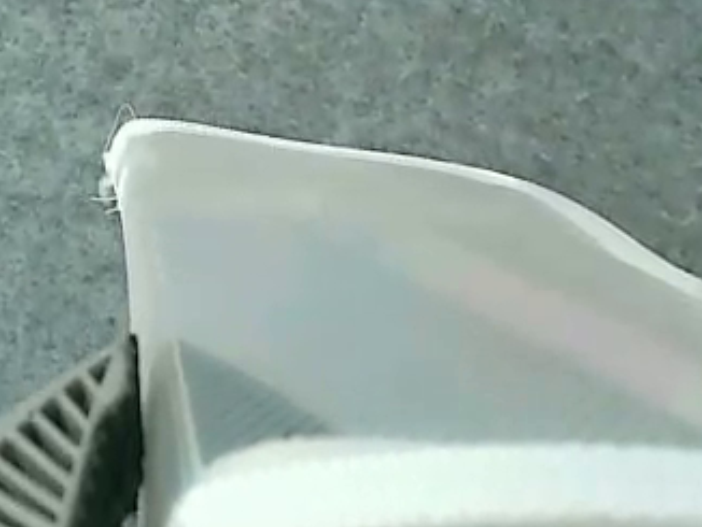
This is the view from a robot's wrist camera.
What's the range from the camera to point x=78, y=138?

0.26 m

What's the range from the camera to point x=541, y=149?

0.30 m

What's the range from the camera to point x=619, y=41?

0.32 m

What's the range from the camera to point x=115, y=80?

0.26 m

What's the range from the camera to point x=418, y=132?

0.29 m

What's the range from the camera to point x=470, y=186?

0.30 m

